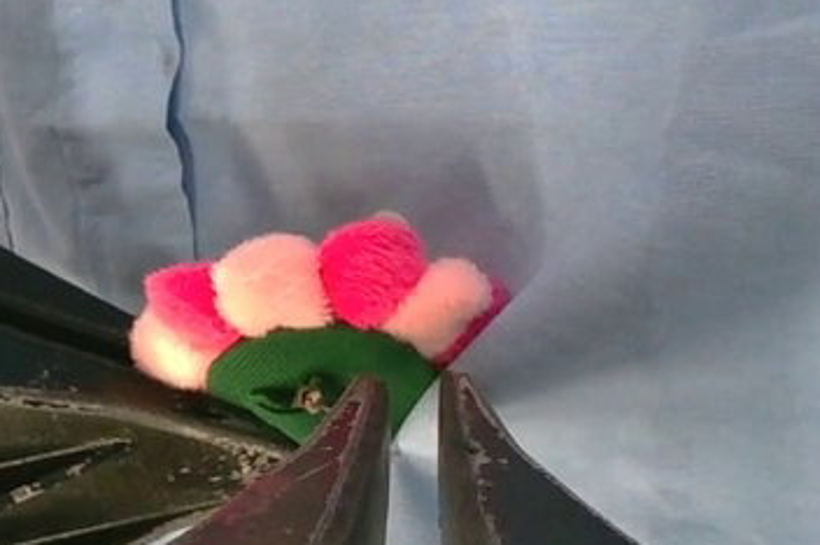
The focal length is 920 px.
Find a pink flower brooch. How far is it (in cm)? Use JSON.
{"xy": [273, 327], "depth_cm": 14.7}
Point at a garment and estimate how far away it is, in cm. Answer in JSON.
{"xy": [748, 24], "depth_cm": 13.0}
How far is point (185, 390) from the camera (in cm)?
15.6
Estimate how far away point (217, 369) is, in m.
0.151
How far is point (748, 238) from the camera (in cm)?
13.8
